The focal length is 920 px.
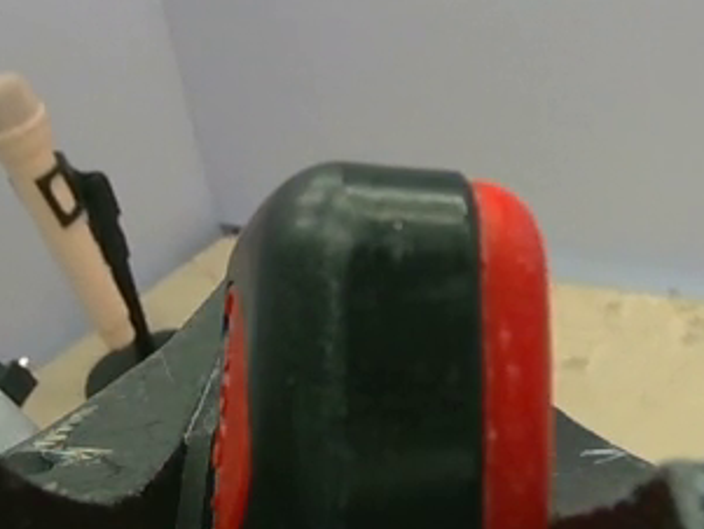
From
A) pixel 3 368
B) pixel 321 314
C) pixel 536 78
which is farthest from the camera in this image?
pixel 536 78

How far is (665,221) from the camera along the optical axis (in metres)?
0.752

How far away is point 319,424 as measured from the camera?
6.2cm

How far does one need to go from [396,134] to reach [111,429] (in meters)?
0.790

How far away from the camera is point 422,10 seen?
0.780 meters

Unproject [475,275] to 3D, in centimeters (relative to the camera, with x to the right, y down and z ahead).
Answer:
(0.8, 0.1, 6.3)

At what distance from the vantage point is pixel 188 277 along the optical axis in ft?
3.096

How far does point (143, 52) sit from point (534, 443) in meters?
0.932

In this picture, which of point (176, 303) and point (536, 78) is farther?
point (176, 303)

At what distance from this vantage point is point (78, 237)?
0.674 meters

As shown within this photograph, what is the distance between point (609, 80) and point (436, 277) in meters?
0.700

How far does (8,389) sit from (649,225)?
64.2 centimetres

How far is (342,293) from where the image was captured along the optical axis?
62mm

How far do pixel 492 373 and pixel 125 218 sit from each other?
920 millimetres

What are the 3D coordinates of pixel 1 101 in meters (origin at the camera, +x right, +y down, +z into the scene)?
(-0.236, -0.109, 0.606)

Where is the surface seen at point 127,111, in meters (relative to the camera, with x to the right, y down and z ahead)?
(-0.230, -0.157, 0.930)

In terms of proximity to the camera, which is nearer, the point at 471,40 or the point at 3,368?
the point at 3,368

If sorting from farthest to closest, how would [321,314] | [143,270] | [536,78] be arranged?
1. [143,270]
2. [536,78]
3. [321,314]

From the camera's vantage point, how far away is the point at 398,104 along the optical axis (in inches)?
33.11

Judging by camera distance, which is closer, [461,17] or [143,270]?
[461,17]

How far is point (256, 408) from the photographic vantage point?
6.4 centimetres

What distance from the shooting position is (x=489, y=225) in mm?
65
